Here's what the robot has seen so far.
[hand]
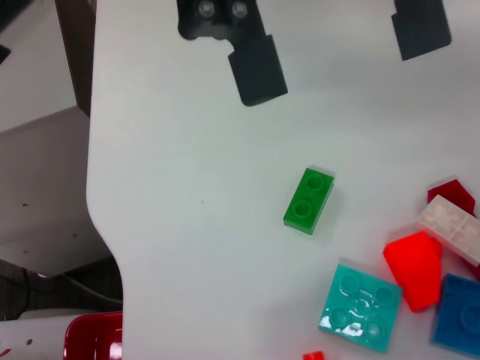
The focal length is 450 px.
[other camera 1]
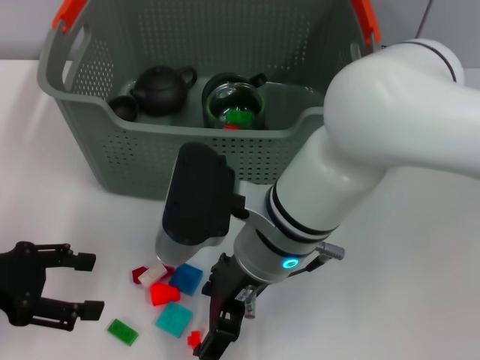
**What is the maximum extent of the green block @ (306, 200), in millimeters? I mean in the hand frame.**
33

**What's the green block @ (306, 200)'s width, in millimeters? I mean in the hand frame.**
16

